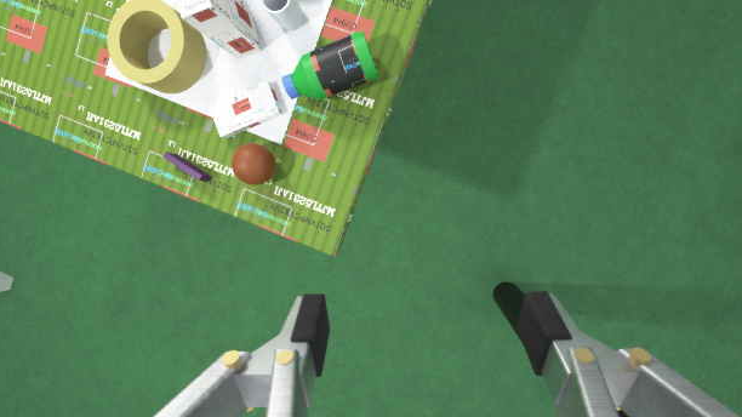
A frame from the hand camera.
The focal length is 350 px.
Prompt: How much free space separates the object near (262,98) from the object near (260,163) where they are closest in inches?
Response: 1

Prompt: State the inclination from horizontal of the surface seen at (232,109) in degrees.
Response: 0

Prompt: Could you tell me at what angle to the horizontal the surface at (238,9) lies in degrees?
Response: 90

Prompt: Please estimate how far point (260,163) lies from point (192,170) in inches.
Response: 5

